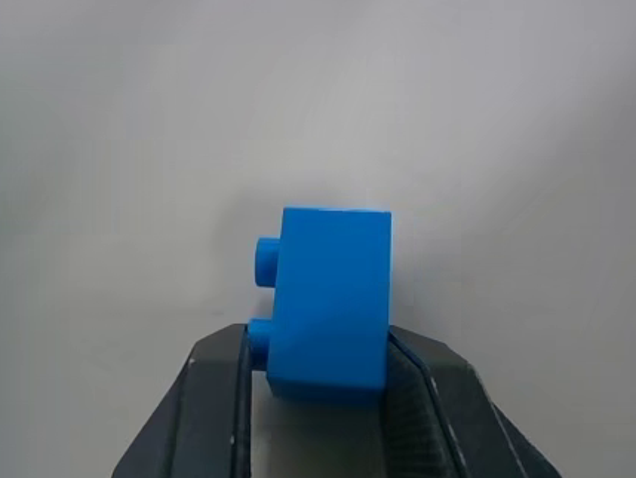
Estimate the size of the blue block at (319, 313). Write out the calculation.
Physical size ~ 3.0 cm
Edges: (314, 400), (326, 210)
Apparent size = sqrt((326 - 314)**2 + (400 - 210)**2) = 190 px
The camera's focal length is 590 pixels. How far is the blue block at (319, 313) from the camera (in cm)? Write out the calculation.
Depth = focal length * physical size / apparent size = 590 * 3.0 / 190 = 9.3 cm
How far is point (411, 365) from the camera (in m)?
0.077
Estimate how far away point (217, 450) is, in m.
0.065
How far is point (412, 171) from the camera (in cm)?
11.5
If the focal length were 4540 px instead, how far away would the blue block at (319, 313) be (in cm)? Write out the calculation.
Depth = focal length * physical size / apparent size = 4540 * 3.0 / 190 = 71.7 cm
